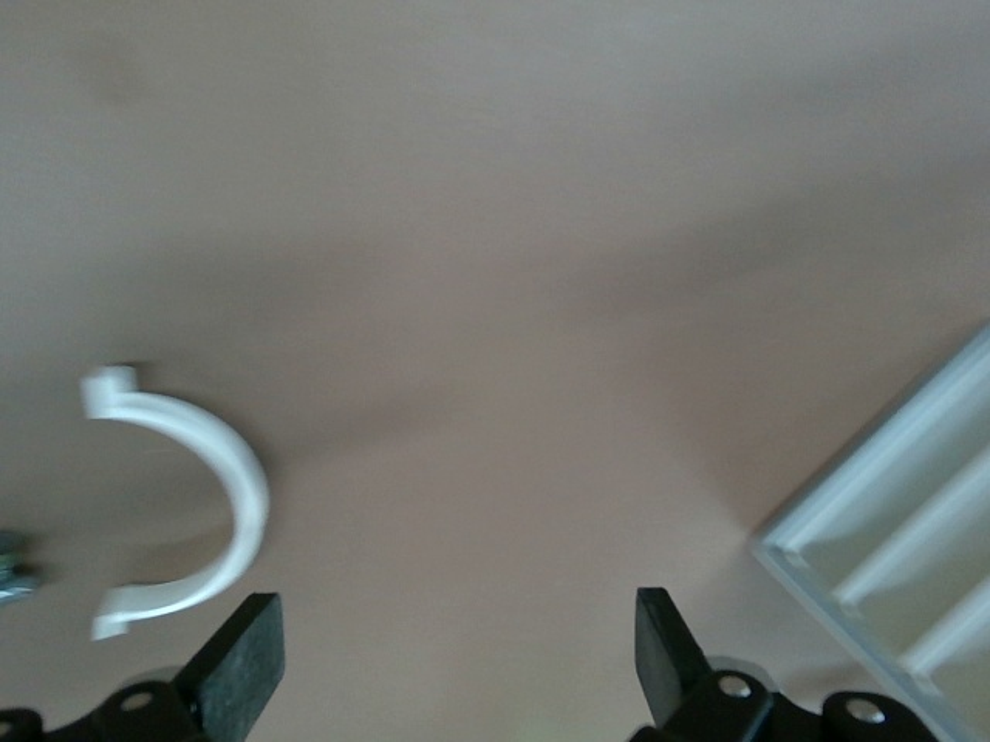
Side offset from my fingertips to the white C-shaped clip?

Approximately 225 mm to the left.

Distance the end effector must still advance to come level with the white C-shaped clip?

Around 200 mm to go.

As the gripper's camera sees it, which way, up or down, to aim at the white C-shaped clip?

Up, as the camera sees it.

